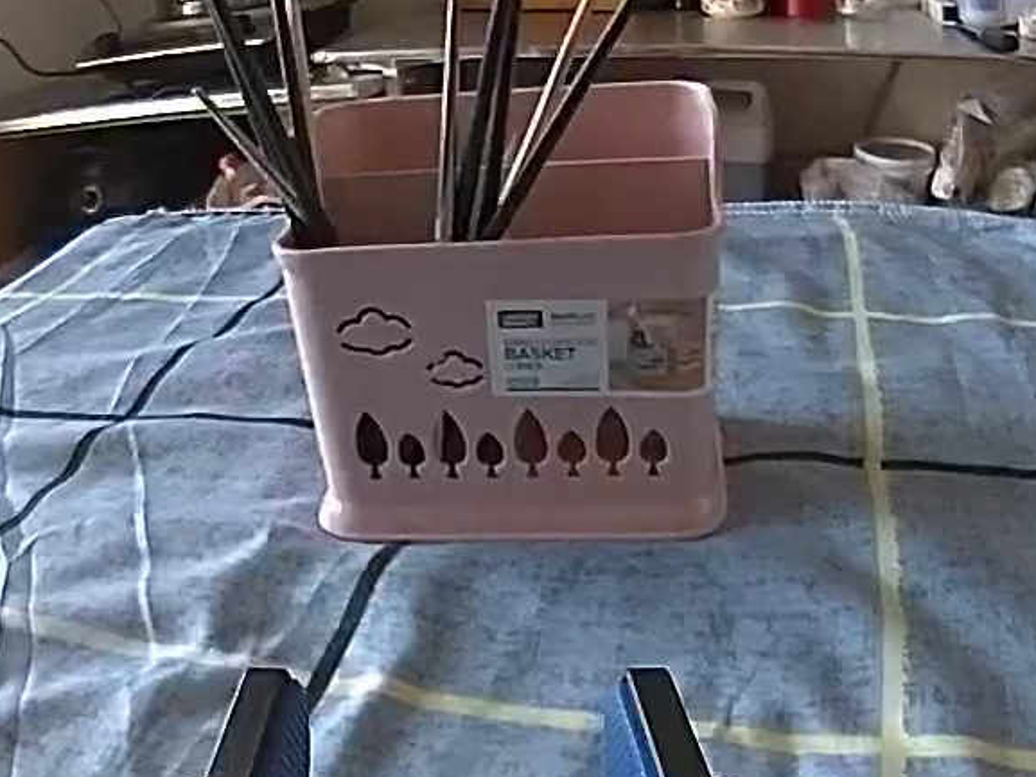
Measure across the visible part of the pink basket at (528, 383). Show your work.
Actual size ≈ 13.7 cm
Edge pixels: (294, 314), (712, 309)
Apparent size = √((712 − 294)² + (314 − 309)²) = 418 px
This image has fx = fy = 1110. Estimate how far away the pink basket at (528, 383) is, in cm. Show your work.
Distance = focal length × actual size ÷ apparent size = 1110 × 13.7 ÷ 418 = 36.4 cm
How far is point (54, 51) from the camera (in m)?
1.77
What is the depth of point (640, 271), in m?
0.34
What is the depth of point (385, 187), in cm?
38.7
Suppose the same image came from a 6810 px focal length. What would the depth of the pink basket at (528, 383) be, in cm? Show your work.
Distance = focal length × actual size ÷ apparent size = 6810 × 13.7 ÷ 418 = 223.2 cm
